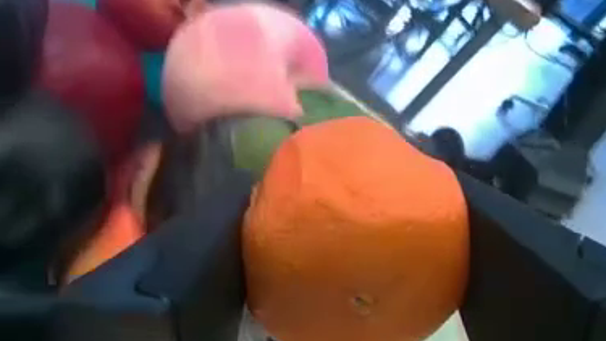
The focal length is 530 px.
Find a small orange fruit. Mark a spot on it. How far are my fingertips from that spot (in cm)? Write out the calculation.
Where the fingertips would meet: pixel (354, 194), depth ~ 11.0 cm
Small orange fruit: pixel (354, 231), depth ~ 8.0 cm
Forward = object depth - fingertip depth = 8.0 - 11.0 = -3.0 cm
Right of the fingertips ~ -0.3 cm
Down from the fingertips ~ 0.1 cm
Total distance = sqrt(forward**2 + right**2 + down**2) = sqrt((-3.0)**2 + (-0.3)**2 + 0.1**2) = 3.0 cm
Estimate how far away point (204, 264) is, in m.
0.068
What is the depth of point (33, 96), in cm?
15.7
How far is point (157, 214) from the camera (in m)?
0.155
